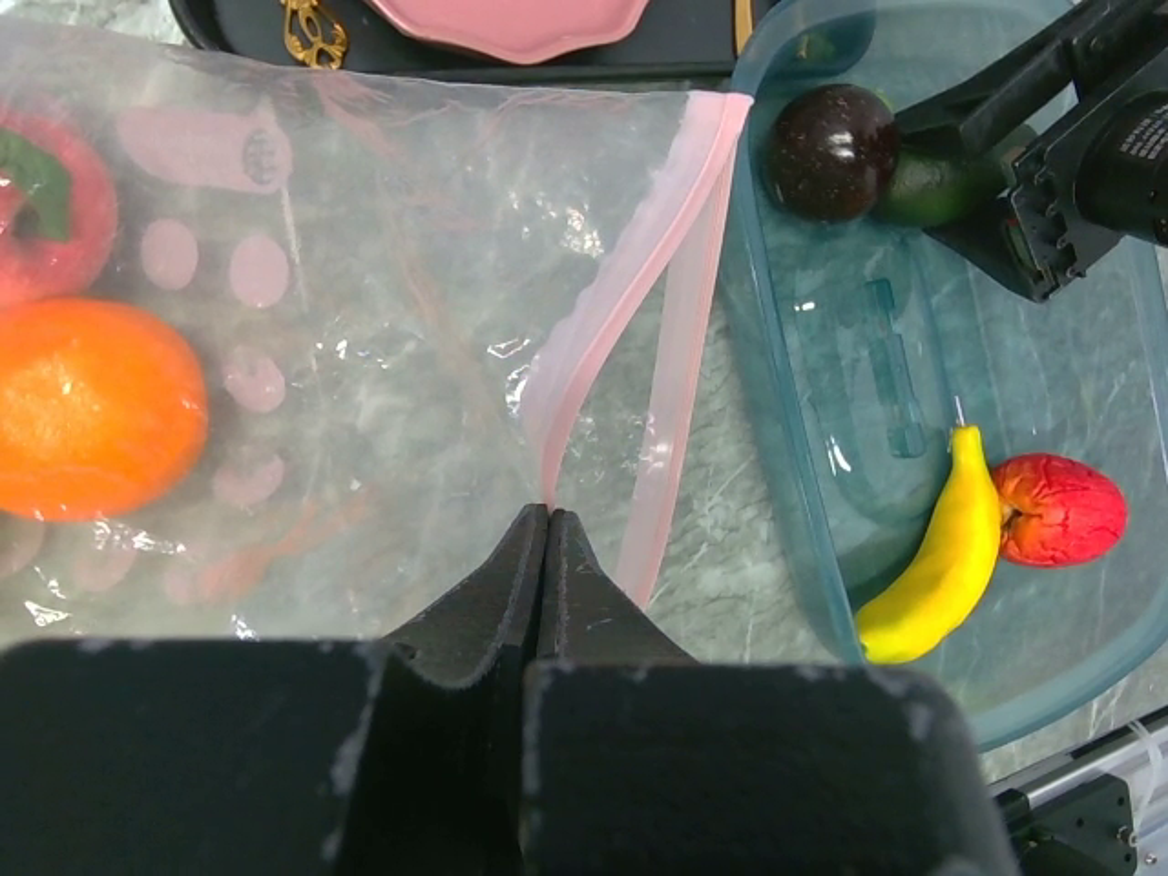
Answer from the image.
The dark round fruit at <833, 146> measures 63 mm across.
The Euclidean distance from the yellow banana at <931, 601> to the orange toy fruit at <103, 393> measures 371 mm.
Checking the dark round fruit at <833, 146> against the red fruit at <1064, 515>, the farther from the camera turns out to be the red fruit.
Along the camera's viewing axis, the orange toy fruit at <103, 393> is 238 mm out.
